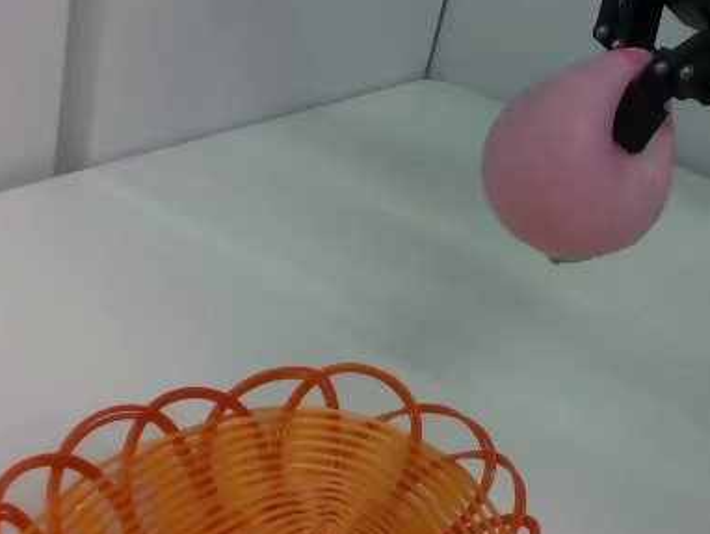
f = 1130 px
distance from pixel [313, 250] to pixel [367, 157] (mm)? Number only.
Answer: 158
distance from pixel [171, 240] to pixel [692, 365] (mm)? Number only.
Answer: 257
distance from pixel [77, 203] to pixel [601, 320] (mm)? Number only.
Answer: 264
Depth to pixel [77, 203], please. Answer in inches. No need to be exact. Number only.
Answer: 22
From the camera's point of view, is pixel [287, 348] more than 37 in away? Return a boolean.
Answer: False
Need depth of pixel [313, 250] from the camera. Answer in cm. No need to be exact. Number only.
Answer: 57
